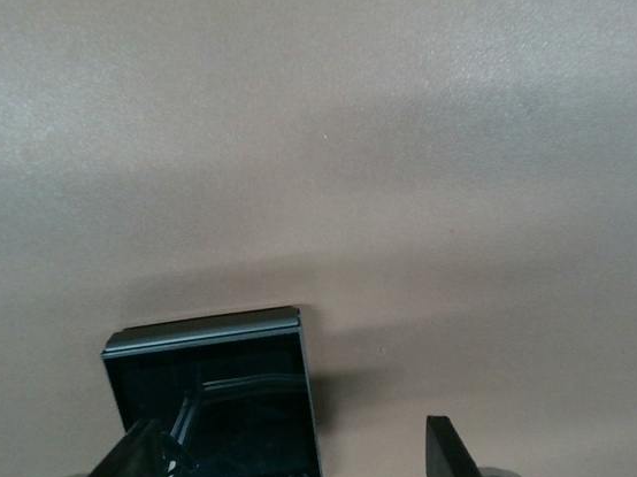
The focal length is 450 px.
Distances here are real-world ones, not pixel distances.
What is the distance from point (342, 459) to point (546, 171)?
0.14 m

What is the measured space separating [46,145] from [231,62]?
0.227ft

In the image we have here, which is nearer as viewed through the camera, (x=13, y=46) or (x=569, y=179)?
(x=13, y=46)

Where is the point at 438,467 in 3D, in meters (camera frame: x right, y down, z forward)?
(0.036, 0.068, 0.128)

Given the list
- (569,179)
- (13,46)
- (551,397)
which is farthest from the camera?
(551,397)

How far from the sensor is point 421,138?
16.1 centimetres

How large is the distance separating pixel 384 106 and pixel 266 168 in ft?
0.15

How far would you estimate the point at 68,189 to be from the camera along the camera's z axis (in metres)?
0.16

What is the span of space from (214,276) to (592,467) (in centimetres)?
19.2

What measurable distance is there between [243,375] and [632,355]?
0.541ft

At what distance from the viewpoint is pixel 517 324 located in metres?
0.18

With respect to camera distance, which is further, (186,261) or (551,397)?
(551,397)

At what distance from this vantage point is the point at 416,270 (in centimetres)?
17.2

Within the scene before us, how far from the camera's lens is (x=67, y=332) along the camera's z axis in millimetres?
168

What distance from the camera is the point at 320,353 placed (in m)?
0.18

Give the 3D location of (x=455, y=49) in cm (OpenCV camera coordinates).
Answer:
(4.8, -6.5, 15.5)

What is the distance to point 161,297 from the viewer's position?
168mm

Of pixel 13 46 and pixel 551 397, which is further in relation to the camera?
pixel 551 397

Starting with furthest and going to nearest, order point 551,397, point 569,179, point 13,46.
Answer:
point 551,397, point 569,179, point 13,46

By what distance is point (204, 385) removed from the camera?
0.532 feet

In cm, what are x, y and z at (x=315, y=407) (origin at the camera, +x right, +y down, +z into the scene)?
(-0.1, 7.1, 18.4)

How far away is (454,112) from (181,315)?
0.415ft

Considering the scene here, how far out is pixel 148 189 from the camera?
159 mm
